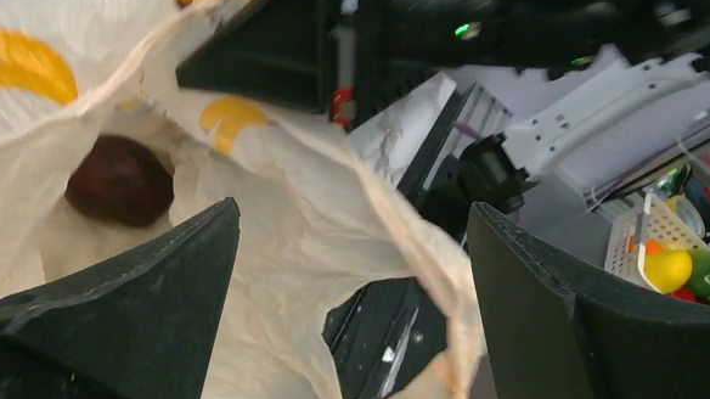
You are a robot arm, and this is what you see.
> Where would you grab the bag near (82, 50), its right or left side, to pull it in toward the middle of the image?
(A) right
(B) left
A
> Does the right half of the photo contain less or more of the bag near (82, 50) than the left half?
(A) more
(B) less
B
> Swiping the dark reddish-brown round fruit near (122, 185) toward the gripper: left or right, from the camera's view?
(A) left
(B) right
B
